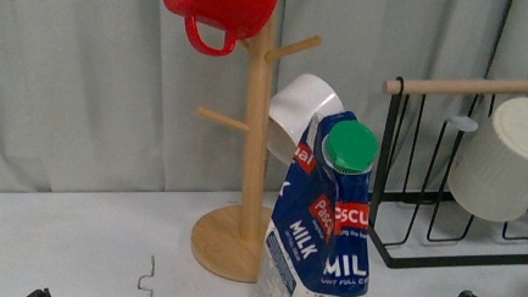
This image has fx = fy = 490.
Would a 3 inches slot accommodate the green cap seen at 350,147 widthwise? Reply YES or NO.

YES

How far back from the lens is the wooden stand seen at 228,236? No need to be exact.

It's 52 centimeters away.

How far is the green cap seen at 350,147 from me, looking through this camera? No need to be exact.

28 centimeters.

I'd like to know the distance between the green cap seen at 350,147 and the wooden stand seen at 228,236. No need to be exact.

Best guess: 26 centimeters.

